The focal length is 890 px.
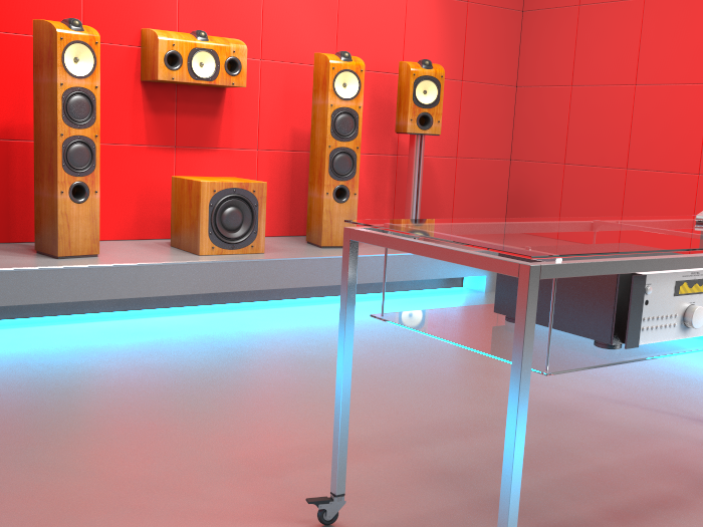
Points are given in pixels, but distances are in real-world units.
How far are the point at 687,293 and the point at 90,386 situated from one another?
1.96 meters

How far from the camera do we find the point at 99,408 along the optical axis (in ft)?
8.97

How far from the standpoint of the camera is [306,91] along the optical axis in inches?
206

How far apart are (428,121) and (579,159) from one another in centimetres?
122

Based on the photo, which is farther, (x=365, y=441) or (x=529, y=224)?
(x=365, y=441)

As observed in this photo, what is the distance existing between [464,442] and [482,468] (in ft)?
0.67

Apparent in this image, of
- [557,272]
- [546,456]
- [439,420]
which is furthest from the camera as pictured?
[439,420]

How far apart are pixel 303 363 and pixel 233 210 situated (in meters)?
1.25

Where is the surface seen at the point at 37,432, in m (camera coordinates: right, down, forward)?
(-0.88, 0.47, 2.50)

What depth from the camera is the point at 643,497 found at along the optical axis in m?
2.24

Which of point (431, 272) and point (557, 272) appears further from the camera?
point (431, 272)

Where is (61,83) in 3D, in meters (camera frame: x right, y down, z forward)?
(-1.25, -0.77, 3.87)

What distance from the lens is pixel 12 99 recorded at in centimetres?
431

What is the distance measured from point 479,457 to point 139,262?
6.87 feet

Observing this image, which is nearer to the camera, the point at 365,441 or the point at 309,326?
the point at 365,441

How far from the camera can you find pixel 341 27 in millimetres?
5297

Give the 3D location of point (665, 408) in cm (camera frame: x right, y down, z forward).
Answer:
(108, 50, 304)

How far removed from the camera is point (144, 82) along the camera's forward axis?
15.3ft

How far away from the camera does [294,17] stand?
511cm

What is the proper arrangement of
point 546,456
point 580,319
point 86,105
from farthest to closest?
point 86,105 > point 546,456 > point 580,319

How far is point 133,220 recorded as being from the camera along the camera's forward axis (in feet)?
15.5

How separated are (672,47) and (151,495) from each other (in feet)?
13.8

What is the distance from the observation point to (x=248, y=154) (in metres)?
5.07
